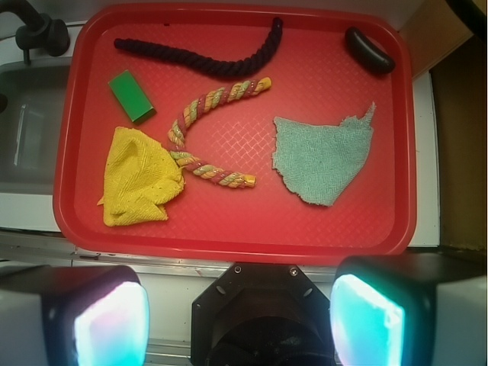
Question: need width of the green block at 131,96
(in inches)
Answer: 1.2 inches

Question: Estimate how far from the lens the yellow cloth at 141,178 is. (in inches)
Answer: 10.8 inches

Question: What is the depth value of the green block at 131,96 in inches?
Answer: 11.4 inches

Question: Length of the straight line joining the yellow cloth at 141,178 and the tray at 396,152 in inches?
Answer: 11.6 inches

